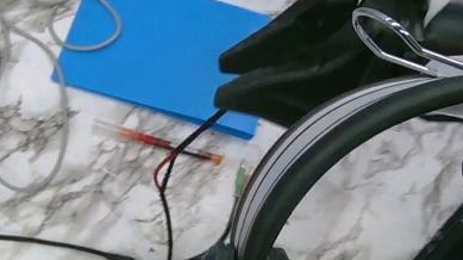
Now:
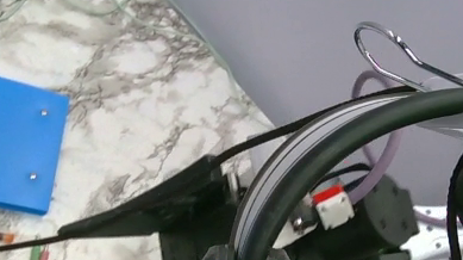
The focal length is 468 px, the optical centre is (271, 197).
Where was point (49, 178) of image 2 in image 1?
hidden
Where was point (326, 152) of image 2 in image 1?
moved
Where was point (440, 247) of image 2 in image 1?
out of view
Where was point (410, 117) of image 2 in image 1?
moved
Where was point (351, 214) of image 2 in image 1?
out of view
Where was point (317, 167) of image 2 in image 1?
moved
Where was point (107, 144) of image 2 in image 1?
hidden
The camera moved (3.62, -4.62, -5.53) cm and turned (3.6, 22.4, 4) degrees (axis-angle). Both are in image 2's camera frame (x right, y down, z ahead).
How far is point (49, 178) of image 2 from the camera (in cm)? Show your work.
In image 1: hidden, so can't triangulate
Depth ~ 55.8 cm
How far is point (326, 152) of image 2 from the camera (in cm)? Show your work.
In image 1: it moved, so can't triangulate
Depth ~ 12.5 cm
